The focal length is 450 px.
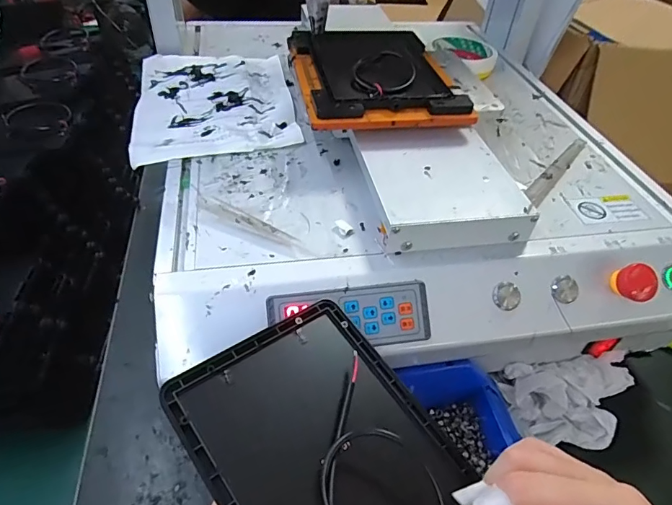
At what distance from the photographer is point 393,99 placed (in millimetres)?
403

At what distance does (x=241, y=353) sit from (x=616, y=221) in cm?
33.4

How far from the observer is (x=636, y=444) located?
1.348ft

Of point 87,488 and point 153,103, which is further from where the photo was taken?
point 153,103

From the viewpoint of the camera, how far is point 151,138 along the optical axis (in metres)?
0.442

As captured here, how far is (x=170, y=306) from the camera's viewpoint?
30.4 cm

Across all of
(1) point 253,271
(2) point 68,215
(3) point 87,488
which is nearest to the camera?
(1) point 253,271

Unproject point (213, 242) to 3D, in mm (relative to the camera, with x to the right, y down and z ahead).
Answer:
(-93, -7, 343)

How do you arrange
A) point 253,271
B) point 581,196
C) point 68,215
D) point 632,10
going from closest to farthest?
1. point 253,271
2. point 581,196
3. point 68,215
4. point 632,10

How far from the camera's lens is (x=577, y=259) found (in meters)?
0.361

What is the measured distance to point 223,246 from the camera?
341mm

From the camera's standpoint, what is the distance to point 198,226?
35.5cm

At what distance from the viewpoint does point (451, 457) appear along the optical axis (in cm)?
24.6

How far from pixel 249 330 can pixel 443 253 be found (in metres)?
0.157

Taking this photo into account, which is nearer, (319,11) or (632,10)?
(319,11)

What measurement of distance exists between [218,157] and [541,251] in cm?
29.4

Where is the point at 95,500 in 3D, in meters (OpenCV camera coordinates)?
(-0.185, 0.190, 0.348)

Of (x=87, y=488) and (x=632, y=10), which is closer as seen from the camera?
(x=87, y=488)

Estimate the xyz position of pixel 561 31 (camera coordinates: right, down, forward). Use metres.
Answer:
(0.313, -0.307, 0.629)

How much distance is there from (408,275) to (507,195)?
10.8cm

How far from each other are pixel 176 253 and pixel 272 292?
7.9 cm

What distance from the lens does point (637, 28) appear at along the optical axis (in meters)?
1.087

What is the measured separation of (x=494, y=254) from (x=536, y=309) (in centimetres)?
5.2
